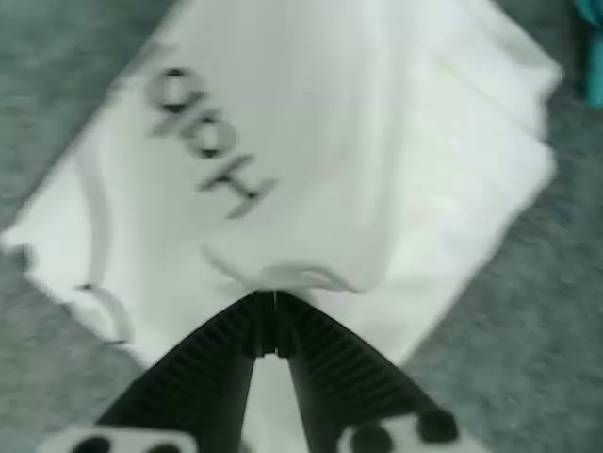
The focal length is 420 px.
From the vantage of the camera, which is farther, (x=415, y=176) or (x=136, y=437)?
(x=415, y=176)

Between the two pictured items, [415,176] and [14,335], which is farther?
[14,335]

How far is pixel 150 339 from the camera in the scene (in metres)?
0.167

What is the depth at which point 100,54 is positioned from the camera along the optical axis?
15.7cm

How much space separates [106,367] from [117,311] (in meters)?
0.030

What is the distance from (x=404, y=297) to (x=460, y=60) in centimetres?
8.5

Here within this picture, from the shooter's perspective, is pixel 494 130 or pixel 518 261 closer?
pixel 494 130

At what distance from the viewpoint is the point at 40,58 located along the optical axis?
6.23 inches

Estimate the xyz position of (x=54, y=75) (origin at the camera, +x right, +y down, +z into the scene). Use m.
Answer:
(-0.092, -0.057, 0.159)

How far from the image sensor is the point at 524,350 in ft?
0.570

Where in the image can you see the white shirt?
(310, 171)

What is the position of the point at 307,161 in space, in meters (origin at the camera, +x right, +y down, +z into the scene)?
(0.003, -0.023, 0.146)

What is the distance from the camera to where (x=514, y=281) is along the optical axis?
0.553 ft

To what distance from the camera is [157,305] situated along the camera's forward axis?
0.163m

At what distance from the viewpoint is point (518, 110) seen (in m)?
0.147

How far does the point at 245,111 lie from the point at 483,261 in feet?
0.352

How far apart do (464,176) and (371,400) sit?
0.299 ft

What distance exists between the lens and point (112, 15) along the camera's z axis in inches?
6.10
